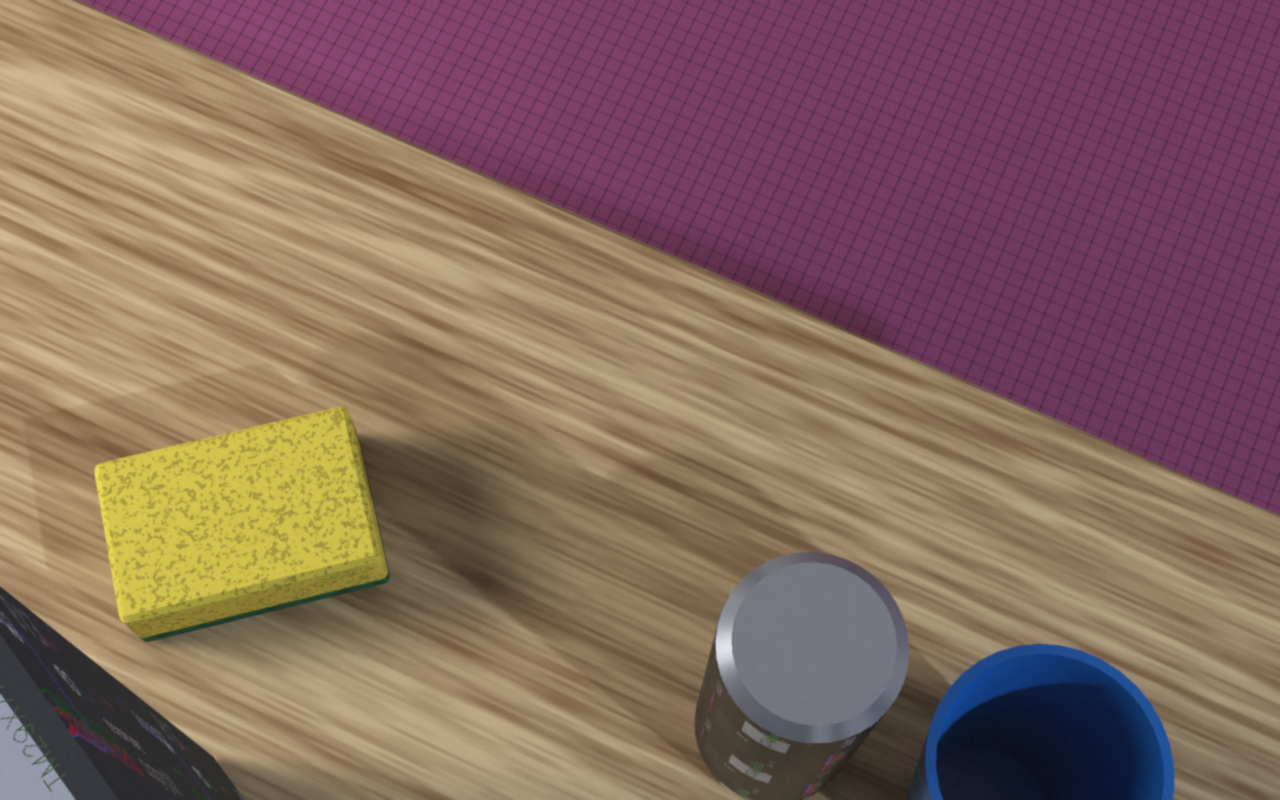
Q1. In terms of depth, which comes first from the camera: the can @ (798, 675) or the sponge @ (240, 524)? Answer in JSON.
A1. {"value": "can"}

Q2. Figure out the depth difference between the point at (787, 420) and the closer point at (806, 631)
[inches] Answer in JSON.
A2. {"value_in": 6.4}

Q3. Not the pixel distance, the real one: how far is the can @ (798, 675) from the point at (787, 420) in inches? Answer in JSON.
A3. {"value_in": 7.1}

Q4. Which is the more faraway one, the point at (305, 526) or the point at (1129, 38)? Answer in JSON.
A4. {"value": "point at (1129, 38)"}

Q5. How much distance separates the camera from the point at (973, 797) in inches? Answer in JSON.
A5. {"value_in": 24.5}

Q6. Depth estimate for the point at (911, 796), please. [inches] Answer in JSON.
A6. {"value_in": 23.4}

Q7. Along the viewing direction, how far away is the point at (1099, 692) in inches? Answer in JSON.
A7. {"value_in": 21.6}

